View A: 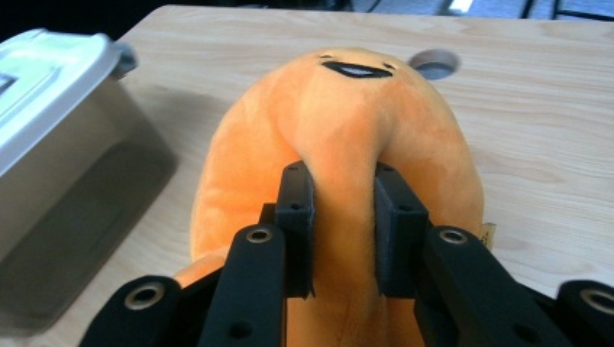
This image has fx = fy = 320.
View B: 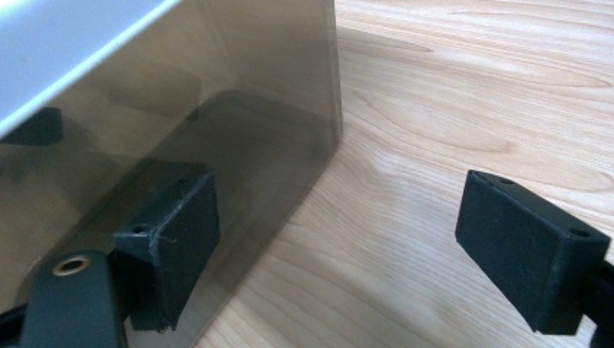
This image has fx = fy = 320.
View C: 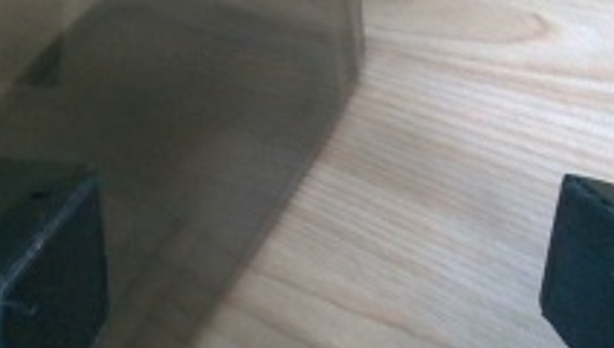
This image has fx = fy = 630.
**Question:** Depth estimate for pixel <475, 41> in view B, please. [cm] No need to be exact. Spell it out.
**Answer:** Twenty-one centimetres.

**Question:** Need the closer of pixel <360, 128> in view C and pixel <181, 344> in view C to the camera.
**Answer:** Pixel <181, 344> in view C.

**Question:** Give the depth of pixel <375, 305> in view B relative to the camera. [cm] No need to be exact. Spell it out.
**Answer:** Thirteen centimetres.

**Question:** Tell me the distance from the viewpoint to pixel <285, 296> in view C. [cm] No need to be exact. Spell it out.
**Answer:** Fifteen centimetres.

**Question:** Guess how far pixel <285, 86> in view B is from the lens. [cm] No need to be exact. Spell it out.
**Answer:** Twelve centimetres.

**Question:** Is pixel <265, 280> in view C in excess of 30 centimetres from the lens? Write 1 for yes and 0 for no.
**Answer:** 0

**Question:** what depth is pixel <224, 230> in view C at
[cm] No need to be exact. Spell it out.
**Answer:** Seventeen centimetres.

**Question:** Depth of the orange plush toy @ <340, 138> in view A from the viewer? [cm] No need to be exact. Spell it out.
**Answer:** Nine centimetres.

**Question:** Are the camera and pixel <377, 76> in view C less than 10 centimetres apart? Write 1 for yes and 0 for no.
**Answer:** 0

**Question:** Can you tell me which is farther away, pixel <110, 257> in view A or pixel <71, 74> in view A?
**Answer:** Pixel <110, 257> in view A.

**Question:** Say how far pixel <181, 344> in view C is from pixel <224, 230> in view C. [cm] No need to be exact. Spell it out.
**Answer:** Three centimetres.

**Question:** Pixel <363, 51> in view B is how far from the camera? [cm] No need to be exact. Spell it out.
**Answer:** Twenty-three centimetres.

